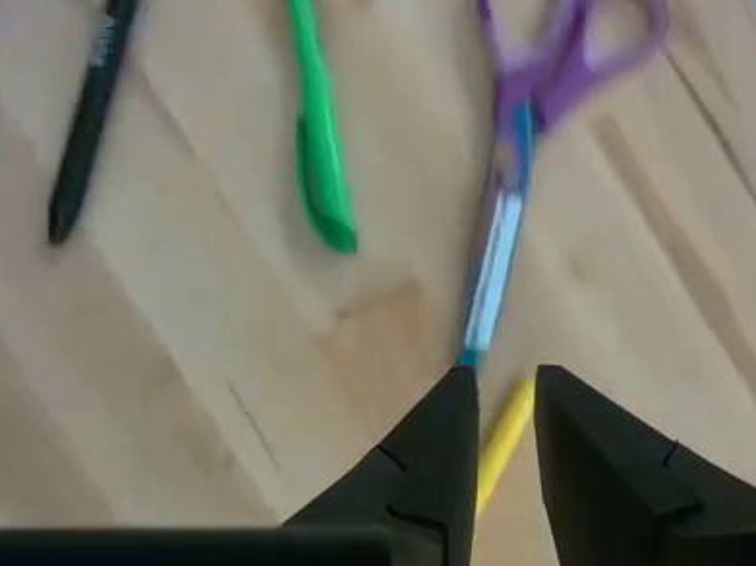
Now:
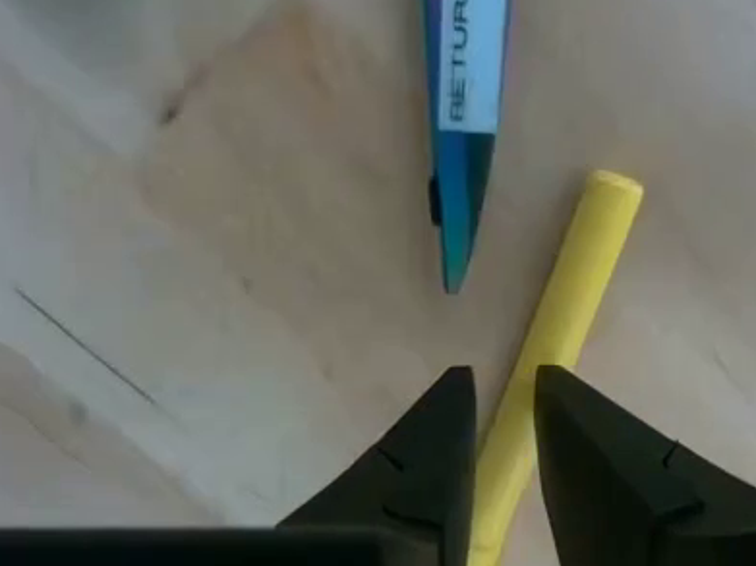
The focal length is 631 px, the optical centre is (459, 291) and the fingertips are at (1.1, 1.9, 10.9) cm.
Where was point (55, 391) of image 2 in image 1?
[221, 444]
